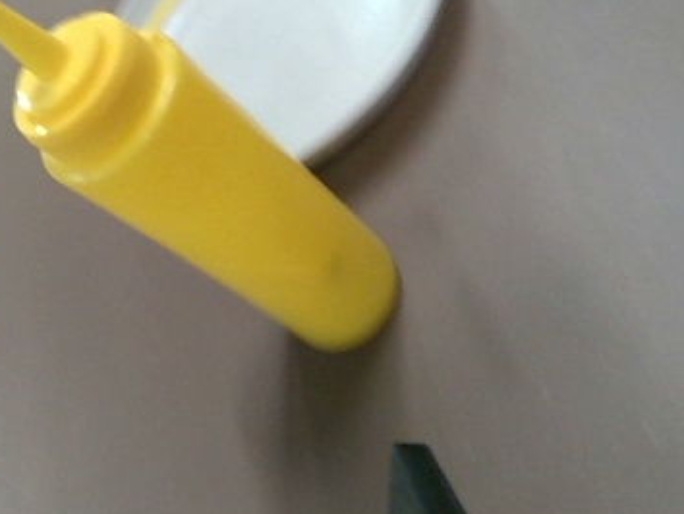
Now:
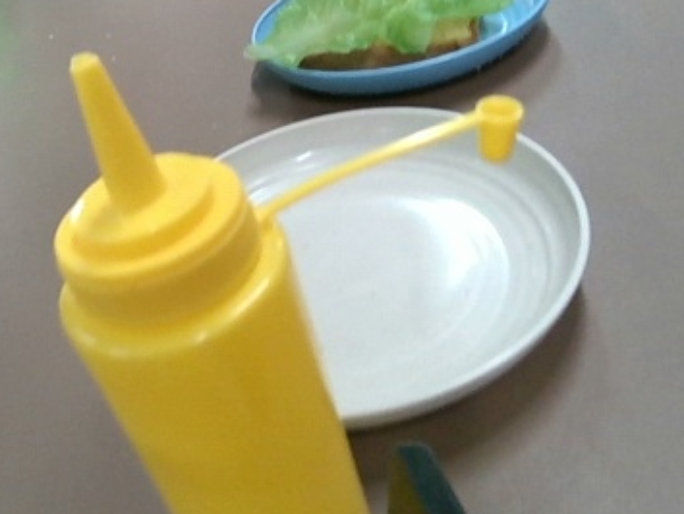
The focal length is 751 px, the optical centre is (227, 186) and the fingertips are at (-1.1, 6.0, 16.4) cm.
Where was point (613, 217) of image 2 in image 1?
out of view
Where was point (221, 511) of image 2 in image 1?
[228, 247]
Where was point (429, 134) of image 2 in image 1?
out of view
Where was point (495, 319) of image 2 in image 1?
[398, 21]
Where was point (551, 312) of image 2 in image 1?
out of view
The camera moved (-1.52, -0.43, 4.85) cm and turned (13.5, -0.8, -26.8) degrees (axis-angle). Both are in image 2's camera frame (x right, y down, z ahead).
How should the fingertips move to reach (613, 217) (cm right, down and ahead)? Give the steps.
Match in image 1: out of view, so can't triangulate
Depth ≈ 32.4 cm
Right of the camera ≈ 16.8 cm
Down from the camera ≈ 1.3 cm
Offset = (right, down, depth) - fingertips = (16.8, 1.3, 32.4) - (-1.1, 6.0, 16.4) = (17.9, -4.7, 16.0) cm
Would the fingertips close on that exact spot? no
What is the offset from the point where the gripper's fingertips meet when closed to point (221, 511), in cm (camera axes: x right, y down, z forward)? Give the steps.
Match in image 1: (228, 247)
Lens distortion: small
With the camera's turn undone = (228, 247) rotated by (-13.5, 0.8, 26.8) degrees = (167, 421)
Shift in y = 421 - 511 = -90 px
Pixels from centre = 421 - 186 = 235 px
Depth = (focal length × move down - pixels from centre × move ahead) / shift = (751 × (-0.43) - 235 × 4.85) / (-90) = (-322.93 - 1139.75) / (-90) = -1462.68 / (-90) = 16.3 cm
Right of the camera = (x - centre x) × depth / focal length = (221 - 227) × 16.3 / 751 = -0.1 cm
Down from the camera = (y - centre y) × depth / focal length = (511 - 186) × 16.3 / 751 = 7.1 cm
Offset = (right, down, depth) - fingertips = (-0.1, 7.1, 16.3) - (-1.1, 6.0, 16.4) = (1.0, 1.1, -0.1) cm
Would the fingertips close on that exact spot? maybe
